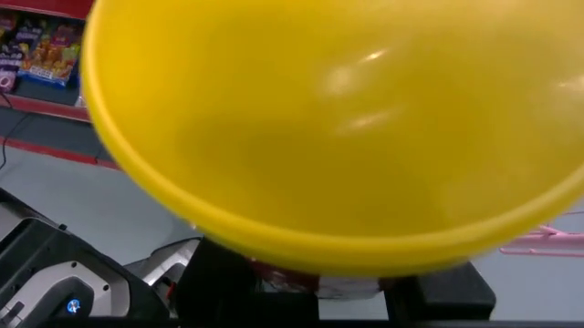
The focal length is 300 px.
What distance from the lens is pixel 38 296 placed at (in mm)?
392

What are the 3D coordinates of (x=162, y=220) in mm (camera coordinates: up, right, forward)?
(-229, -508, 1212)

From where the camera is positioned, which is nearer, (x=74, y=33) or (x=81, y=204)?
(x=74, y=33)

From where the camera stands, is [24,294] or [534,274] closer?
[24,294]

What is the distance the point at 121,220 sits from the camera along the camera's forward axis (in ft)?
4.044

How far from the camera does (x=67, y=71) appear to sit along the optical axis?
32.55 inches

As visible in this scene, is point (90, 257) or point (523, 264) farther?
point (523, 264)

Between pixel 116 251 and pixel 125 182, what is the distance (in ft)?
0.929

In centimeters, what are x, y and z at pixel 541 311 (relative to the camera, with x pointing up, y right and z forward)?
(-53.1, 91.7, 107.6)

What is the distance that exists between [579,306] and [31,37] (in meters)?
2.034

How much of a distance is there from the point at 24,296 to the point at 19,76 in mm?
752

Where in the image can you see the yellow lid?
(346, 128)

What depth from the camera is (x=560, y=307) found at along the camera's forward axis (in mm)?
1075

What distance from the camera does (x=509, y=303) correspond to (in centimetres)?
108.8

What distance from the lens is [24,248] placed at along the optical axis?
0.412 metres

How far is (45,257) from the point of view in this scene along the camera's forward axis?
41.4 centimetres

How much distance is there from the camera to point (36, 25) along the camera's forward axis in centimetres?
91.0

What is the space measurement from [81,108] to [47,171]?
73.9cm
